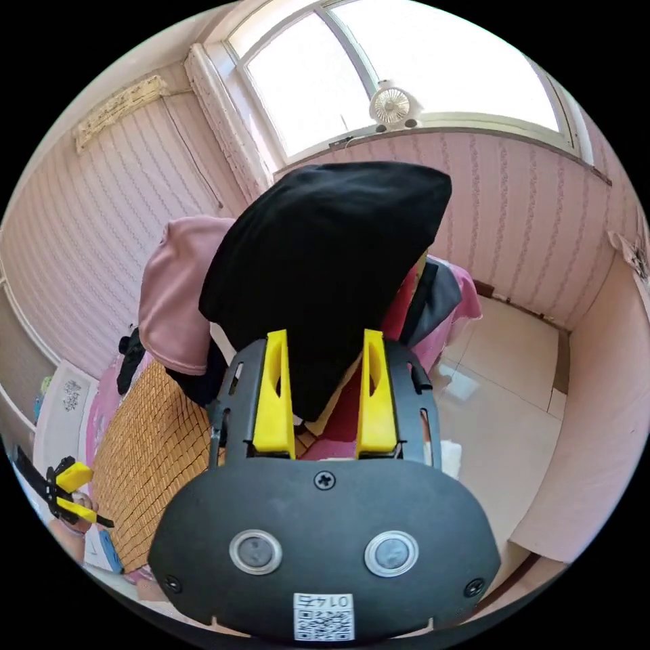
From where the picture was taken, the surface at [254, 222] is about 16 cm away.
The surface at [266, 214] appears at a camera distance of 16 cm.
